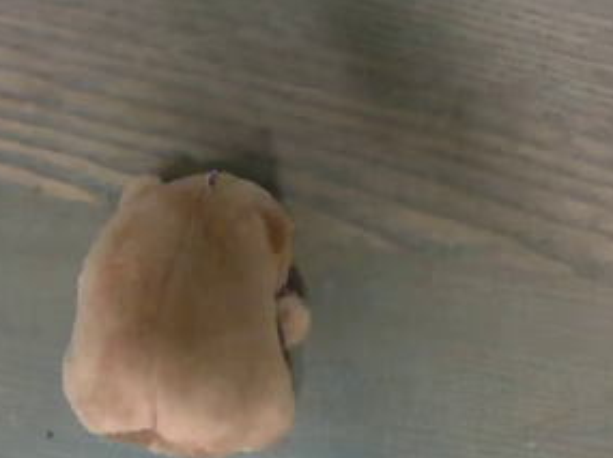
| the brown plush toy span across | 9.2 cm |
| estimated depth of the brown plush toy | 23.3 cm |
